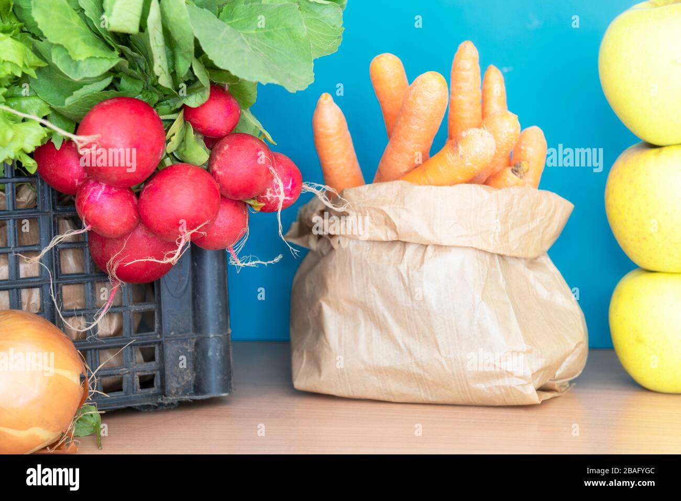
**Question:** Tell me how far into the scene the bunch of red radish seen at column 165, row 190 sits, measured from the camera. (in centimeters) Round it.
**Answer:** 53 centimetres

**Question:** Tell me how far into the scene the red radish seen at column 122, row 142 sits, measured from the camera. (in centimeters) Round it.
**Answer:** 51 centimetres

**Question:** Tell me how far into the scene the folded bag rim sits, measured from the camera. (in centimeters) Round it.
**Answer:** 60 centimetres

